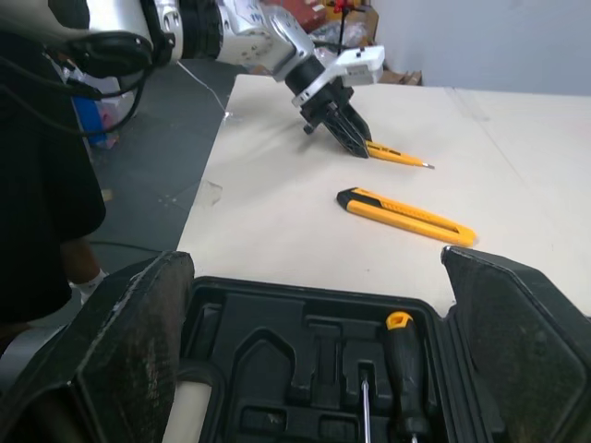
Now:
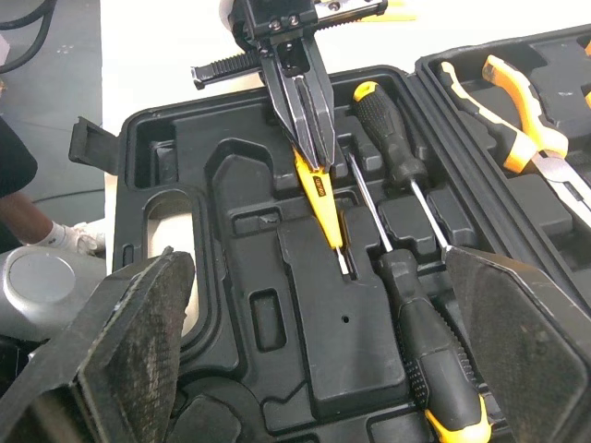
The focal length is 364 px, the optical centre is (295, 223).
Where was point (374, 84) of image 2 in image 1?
[407, 317]
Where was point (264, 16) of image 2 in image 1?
moved
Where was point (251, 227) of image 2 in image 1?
[257, 423]
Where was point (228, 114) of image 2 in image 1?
[273, 301]
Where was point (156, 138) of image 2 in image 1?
[208, 300]
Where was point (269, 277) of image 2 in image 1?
out of view
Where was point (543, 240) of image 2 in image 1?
out of view
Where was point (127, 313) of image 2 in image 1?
on the gripper
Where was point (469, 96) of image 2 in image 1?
hidden
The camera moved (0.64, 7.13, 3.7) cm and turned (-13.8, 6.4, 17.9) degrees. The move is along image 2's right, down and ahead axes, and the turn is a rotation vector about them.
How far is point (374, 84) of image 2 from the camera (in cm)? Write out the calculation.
In image 1: (407, 317)
Lens distortion: small
Corrected for the turn = (407, 317) rotated by (13.8, -6.4, -17.9) degrees = (371, 197)
Parallax in y = 197 - 84 = 113 px
Pixels from centre = 197 - 223 = -26 px
Depth = (focal length * move down - pixels from centre * move ahead) / parallax = (364 * 7.13 - (-26) * 3.7) / 113 = (2595.32 - (-96.2)) / 113 = 2691.52 / 113 = 23.8 cm
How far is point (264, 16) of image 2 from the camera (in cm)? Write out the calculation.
In image 1: it moved, so can't triangulate
Estimated depth: about 18.4 cm
